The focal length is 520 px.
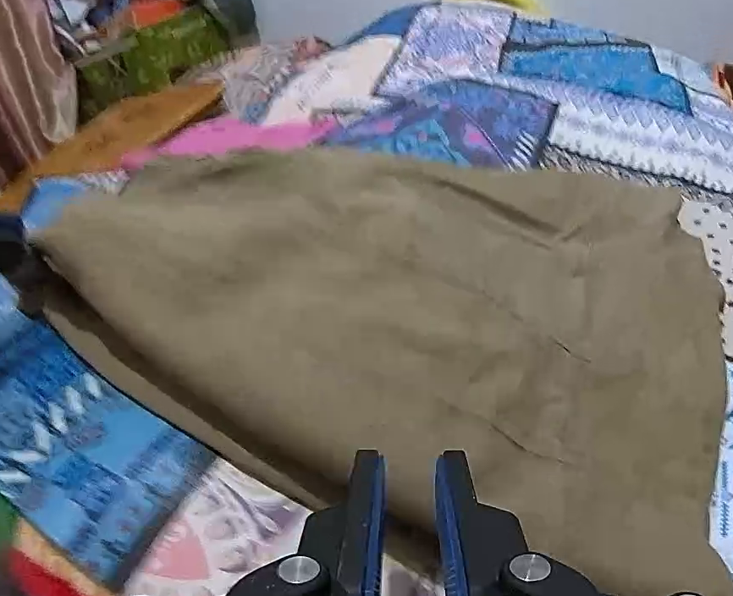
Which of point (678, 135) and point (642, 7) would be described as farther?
point (642, 7)

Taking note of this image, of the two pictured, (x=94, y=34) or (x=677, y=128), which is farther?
(x=94, y=34)

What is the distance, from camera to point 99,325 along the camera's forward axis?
0.671ft

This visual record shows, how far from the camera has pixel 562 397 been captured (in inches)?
7.89

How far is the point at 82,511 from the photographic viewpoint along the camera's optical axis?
13.9 cm

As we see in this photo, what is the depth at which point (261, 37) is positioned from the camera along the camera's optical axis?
1.844 meters

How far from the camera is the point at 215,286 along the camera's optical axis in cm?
20.3

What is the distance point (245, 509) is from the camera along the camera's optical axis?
149 mm

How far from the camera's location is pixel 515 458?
0.559ft

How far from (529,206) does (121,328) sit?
10.03 inches

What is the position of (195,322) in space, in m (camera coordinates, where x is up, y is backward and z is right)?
(-0.008, -0.189, -0.064)

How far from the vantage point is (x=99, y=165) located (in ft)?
2.694

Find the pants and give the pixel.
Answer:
[416, 323]

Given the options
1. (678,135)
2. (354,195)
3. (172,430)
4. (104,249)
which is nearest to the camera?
(172,430)

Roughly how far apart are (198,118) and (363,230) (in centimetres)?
84.8

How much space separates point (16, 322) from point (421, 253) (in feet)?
0.692

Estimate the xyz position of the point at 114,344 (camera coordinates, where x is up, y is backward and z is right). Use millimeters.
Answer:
(-17, -196, -103)

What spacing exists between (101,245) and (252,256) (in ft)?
0.223
